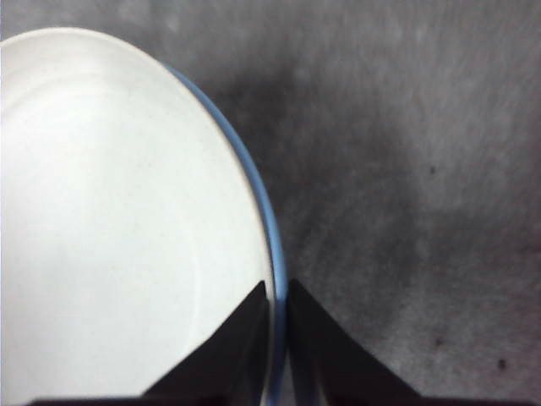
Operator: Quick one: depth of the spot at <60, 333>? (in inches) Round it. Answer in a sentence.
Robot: From the look of it, the spot at <60, 333> is 7 inches from the camera.
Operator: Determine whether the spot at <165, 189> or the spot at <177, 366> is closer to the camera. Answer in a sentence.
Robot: Comparing the spot at <165, 189> and the spot at <177, 366>, the smaller distance from the camera belongs to the spot at <177, 366>.
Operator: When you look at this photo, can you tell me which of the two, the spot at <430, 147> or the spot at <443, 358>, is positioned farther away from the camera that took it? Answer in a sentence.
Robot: Seen from the camera, of the spot at <430, 147> and the spot at <443, 358> the further one is the spot at <430, 147>.
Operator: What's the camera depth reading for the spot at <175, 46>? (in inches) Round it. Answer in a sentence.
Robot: In this image, the depth of the spot at <175, 46> is roughly 11 inches.
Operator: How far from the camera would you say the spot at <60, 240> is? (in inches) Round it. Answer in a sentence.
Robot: The range from the camera to the spot at <60, 240> is 7 inches.
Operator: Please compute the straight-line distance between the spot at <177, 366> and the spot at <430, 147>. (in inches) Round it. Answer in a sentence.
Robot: The distance from the spot at <177, 366> to the spot at <430, 147> is 6 inches.
